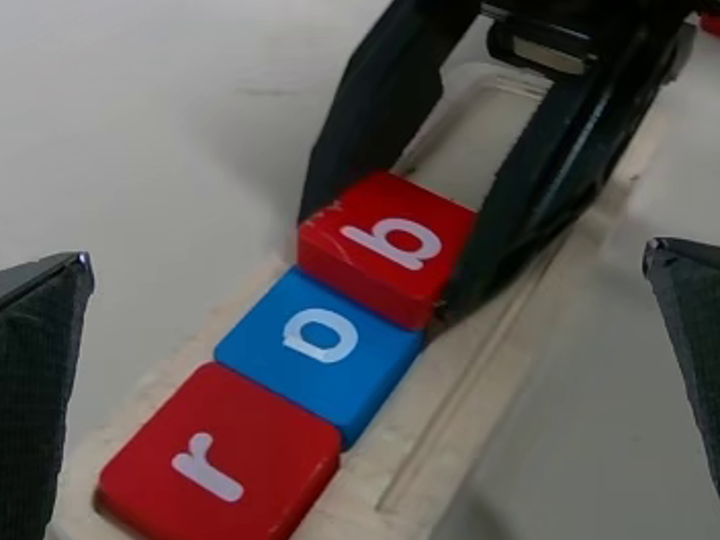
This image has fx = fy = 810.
| true width of the blue block at <307, 342> (centimeters) | 3.1 |
| the blue block at <307, 342>–the red block at <230, 463> distance (centimeters) | 2.9 |
